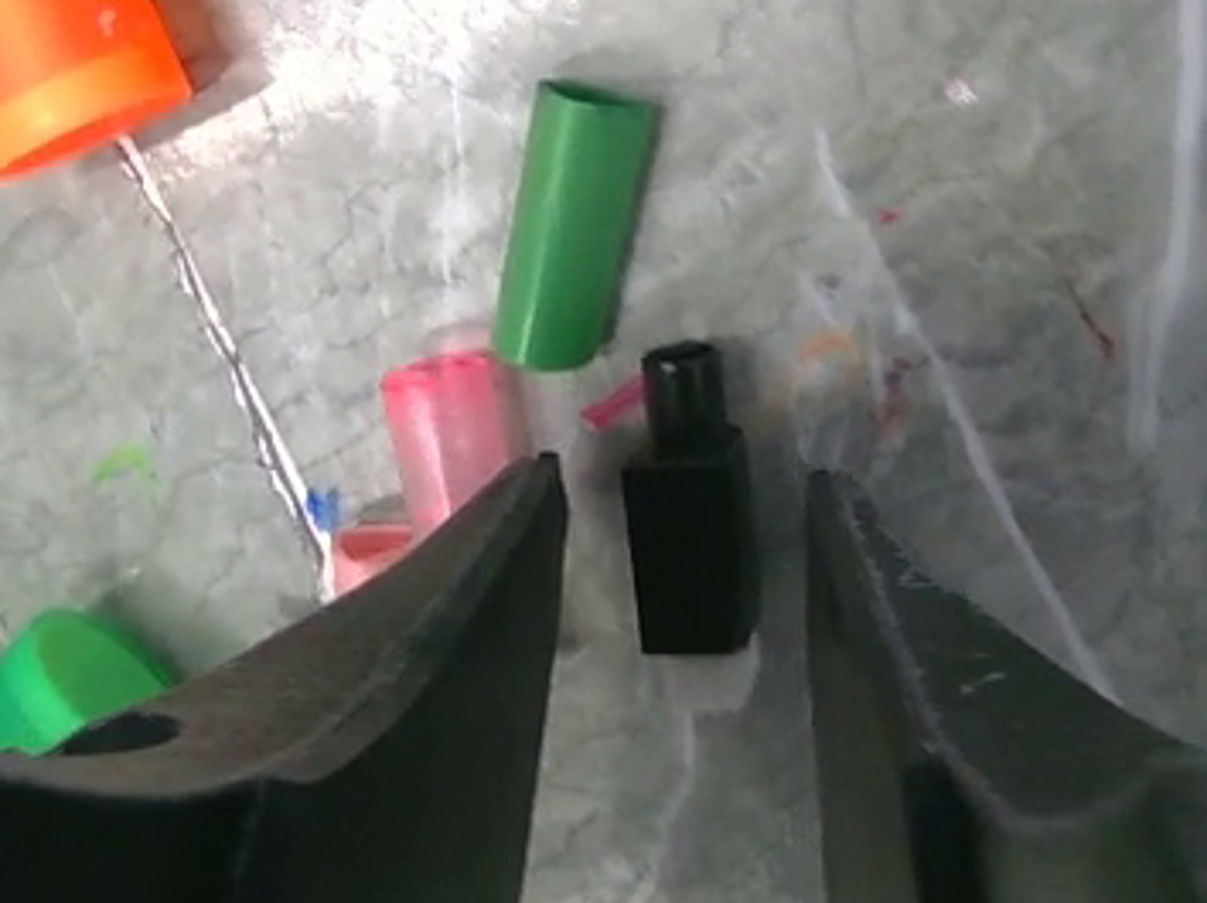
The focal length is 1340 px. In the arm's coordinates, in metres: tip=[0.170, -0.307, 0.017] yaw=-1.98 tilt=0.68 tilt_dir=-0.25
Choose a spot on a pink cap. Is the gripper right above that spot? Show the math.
Pink cap: at (451, 400)
Going straight down, the gripper lands at: (685, 497)
Error right in the image ≈ -0.026 m
Error up in the image ≈ 0.010 m
Image right, in the arm's axes = (cos(yaw), sin(yaw)) = (cos(-1.98), sin(-1.98)) = (-0.398, -0.917)
Image up, in the arm's axes = (-sin(yaw), cos(yaw)) = (0.917, -0.398)
Move = error right × image right + error up × image up = -0.026 × (-0.398, -0.917) + 0.010 × (0.917, -0.398) = (0.020, 0.020) m
Target = tip + move = (0.170, -0.307) + (0.020, 0.020) = (0.190, -0.287) m
Distance to move = √(0.020² + 0.020²) = 0.028 m
Lined up (within 0.02 m)? 0.028 ≥ 0.02, so no
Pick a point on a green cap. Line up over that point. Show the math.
Green cap: at (588, 151)
Going straight down, the gripper lands at: (685, 497)
Error right in the image ≈ -0.009 m
Error up in the image ≈ 0.039 m
Image right, in the arm's axes = (cos(yaw), sin(yaw)) = (cos(-1.98), sin(-1.98)) = (-0.398, -0.917)
Image up, in the arm's axes = (-sin(yaw), cos(yaw)) = (0.917, -0.398)
Move = error right × image right + error up × image up = -0.009 × (-0.398, -0.917) + 0.039 × (0.917, -0.398) = (0.039, -0.007) m
Target = tip + move = (0.170, -0.307) + (0.039, -0.007) = (0.209, -0.314) m
Distance to move = √(0.039² + (-0.007)²) = 0.040 m
Lined up already (within 0.02 m)? 0.040 ≥ 0.02, so no
